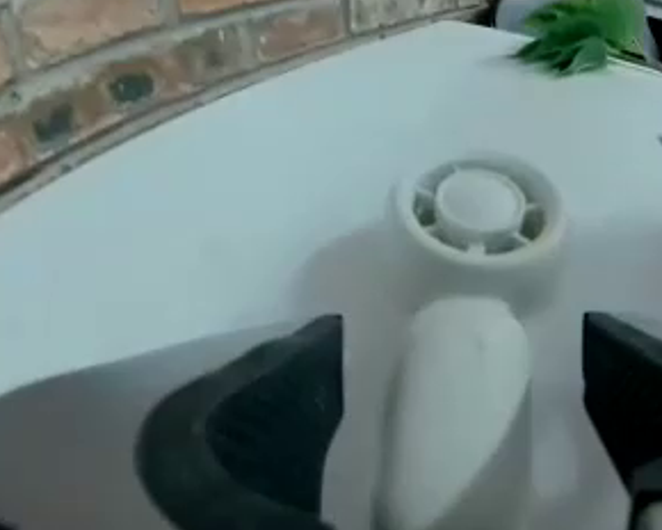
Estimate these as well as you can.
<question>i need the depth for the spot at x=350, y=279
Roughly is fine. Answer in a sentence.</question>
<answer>The camera's distance to the spot at x=350, y=279 comes out to 155mm.</answer>
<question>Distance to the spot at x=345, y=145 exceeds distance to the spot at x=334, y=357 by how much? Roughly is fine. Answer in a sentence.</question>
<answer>Along the depth axis, the spot at x=345, y=145 lies beyond the spot at x=334, y=357 by 128mm.</answer>
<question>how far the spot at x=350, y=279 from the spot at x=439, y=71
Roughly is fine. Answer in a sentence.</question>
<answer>The distance from the spot at x=350, y=279 to the spot at x=439, y=71 is 246mm.</answer>
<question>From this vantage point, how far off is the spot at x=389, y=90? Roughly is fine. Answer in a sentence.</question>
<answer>Relative to the camera, the spot at x=389, y=90 sits at a depth of 266mm.</answer>
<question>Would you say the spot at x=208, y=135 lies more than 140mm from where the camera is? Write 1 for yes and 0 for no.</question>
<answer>1</answer>
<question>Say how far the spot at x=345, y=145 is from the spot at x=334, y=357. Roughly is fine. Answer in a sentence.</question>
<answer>The estimated distance from the spot at x=334, y=357 to the spot at x=345, y=145 is 163mm.</answer>
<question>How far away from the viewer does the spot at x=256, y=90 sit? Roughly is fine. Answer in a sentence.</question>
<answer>Along the camera's viewing axis, the spot at x=256, y=90 is 294mm out.</answer>
